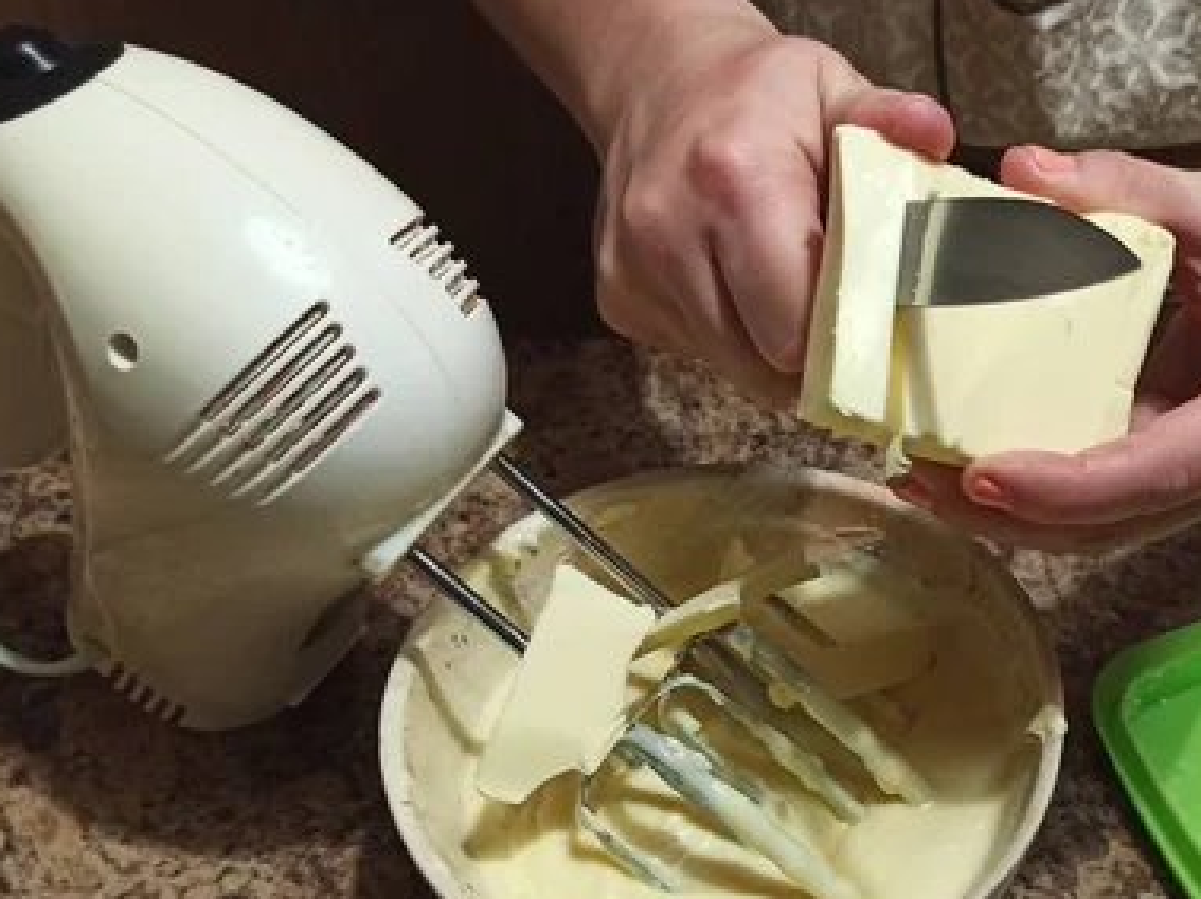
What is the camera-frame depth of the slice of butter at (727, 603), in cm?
61.2
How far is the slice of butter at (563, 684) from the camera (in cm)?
58.4
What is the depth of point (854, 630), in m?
0.638
